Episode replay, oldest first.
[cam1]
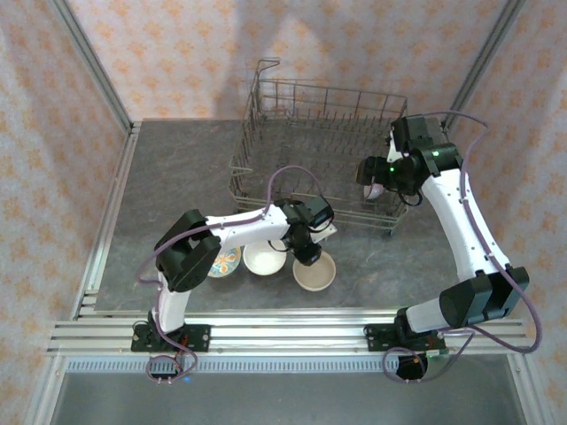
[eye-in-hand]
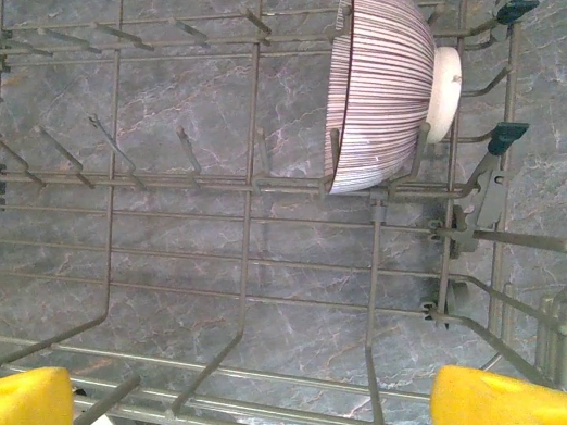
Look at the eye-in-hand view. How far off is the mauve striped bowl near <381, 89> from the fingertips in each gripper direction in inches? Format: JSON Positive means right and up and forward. {"right_in": 2.2, "up_in": 1.8, "forward_in": 4.7}
